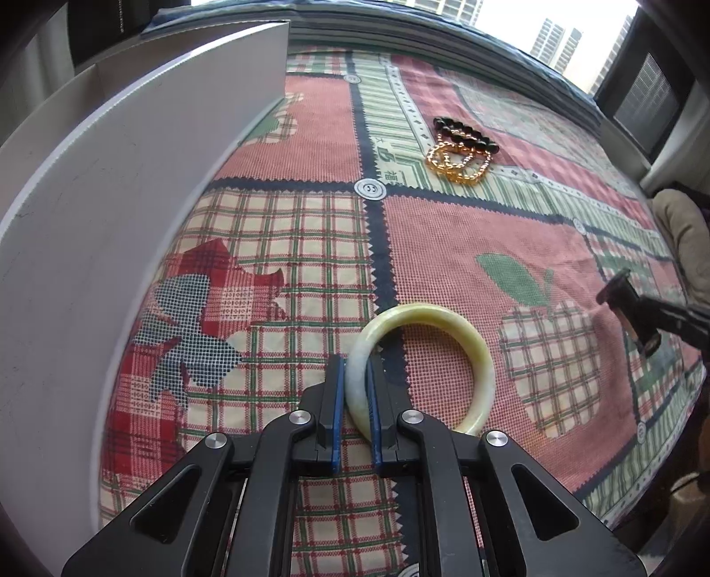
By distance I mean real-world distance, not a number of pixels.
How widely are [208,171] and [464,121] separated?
0.303m

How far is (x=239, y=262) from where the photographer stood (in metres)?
0.143

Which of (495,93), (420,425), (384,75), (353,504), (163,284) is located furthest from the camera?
(495,93)

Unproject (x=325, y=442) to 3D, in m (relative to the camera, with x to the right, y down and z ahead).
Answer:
(-0.008, 0.044, 0.072)

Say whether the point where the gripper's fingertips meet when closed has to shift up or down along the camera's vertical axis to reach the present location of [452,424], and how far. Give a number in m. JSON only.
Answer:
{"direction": "down", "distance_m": 0.030}

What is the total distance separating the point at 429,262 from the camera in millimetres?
164

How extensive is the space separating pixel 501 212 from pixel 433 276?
10.7 centimetres

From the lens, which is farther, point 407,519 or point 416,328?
point 416,328

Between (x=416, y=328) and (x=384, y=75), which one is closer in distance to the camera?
(x=416, y=328)

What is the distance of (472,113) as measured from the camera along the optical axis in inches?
11.82

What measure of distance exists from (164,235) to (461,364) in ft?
0.610

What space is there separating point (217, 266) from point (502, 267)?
18.4cm

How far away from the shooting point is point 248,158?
0.182 m

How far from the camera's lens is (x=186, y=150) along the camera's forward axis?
126 millimetres

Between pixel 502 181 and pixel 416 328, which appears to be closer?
pixel 416 328

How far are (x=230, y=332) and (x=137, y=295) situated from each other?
0.062m

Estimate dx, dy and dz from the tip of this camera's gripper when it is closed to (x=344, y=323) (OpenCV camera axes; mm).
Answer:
(-4, -20, 6)

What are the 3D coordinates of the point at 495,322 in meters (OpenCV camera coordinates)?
(0.087, 0.018, 0.151)

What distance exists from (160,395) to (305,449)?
0.280 ft

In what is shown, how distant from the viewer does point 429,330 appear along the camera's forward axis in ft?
0.465

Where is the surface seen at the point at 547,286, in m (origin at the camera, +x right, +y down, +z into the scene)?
(0.150, -0.005, 0.172)

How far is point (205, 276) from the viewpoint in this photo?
0.134 m

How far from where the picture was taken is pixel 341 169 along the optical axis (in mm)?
191

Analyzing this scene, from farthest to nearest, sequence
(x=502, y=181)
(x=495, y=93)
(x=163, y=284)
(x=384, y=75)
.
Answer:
1. (x=495, y=93)
2. (x=384, y=75)
3. (x=502, y=181)
4. (x=163, y=284)

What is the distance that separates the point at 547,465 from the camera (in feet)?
0.358

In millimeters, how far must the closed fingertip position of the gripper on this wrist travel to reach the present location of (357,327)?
19

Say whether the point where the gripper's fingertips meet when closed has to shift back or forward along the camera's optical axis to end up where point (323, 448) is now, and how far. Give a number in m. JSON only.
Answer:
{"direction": "back", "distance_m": 0.060}
